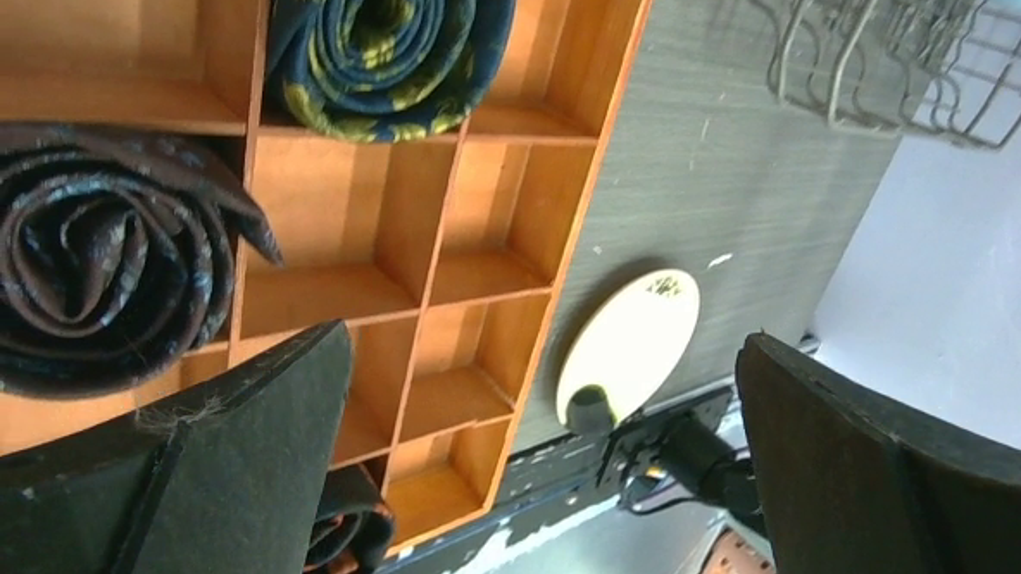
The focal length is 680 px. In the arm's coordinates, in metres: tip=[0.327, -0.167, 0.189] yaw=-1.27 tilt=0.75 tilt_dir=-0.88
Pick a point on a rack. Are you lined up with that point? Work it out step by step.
Rack: at (432, 243)
Going straight down, the gripper lands at: (301, 141)
Offset right in the image ≈ 0.049 m
Offset up in the image ≈ -0.066 m
Image right, in the arm's axes = (cos(yaw), sin(yaw)) = (cos(-1.27), sin(-1.27)) = (0.296, -0.955)
Image up, in the arm's axes = (-sin(yaw), cos(yaw)) = (0.955, 0.296)
Move = offset right × image right + offset up × image up = 0.049 × (0.296, -0.955) + (-0.066) × (0.955, 0.296) = (-0.049, -0.066) m
New position = tip + move = (0.327, -0.167) + (-0.049, -0.066) = (0.278, -0.233) m
Distance to move = √((-0.049)² + (-0.066)²) = 0.082 m
Lined up (within 0.02 m)? 0.082 ≥ 0.02, so no
